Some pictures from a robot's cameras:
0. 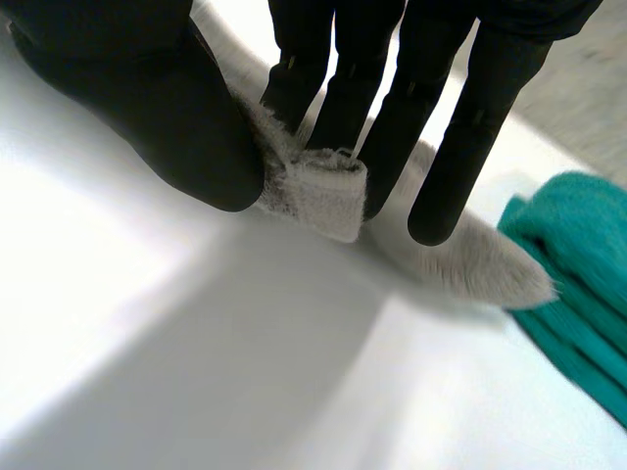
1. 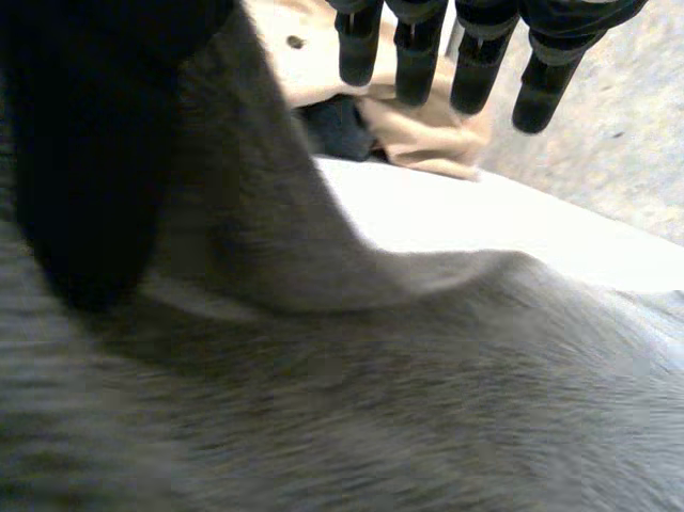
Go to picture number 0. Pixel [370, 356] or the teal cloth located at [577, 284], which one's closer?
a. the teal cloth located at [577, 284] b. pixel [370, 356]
b. pixel [370, 356]

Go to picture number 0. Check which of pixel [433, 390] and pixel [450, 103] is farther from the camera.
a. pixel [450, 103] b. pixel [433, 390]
a. pixel [450, 103]

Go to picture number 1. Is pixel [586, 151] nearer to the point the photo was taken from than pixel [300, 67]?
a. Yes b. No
b. No

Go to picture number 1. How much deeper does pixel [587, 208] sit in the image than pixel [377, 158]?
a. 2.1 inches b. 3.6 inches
b. 3.6 inches

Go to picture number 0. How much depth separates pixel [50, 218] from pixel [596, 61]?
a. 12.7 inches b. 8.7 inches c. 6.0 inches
a. 12.7 inches

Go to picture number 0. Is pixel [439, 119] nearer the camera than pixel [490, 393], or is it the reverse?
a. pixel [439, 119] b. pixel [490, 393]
b. pixel [490, 393]

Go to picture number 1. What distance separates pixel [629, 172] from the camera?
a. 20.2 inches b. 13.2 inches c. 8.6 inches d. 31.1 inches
a. 20.2 inches

